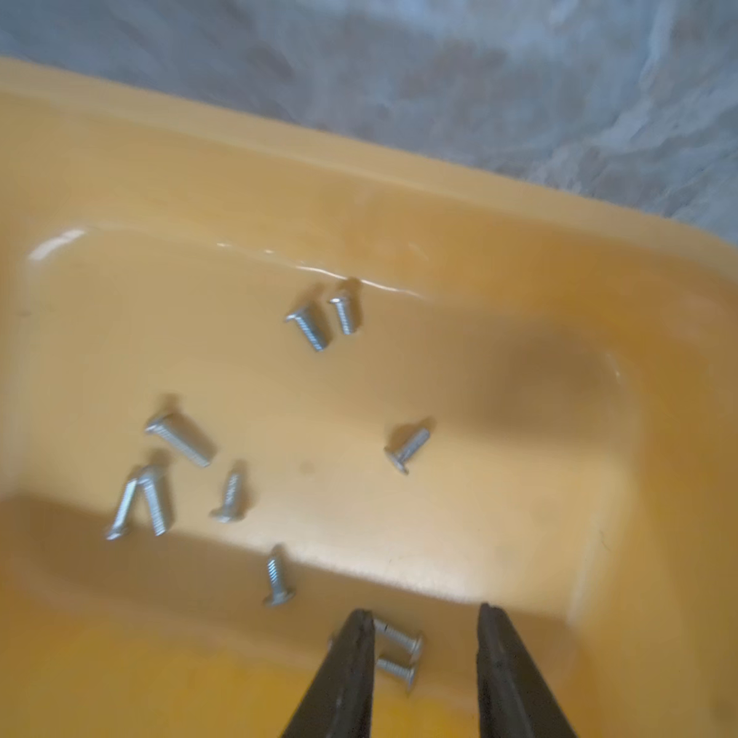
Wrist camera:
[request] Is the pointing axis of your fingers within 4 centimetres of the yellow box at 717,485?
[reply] No
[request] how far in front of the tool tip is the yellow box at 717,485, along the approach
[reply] Roughly 0.020 metres
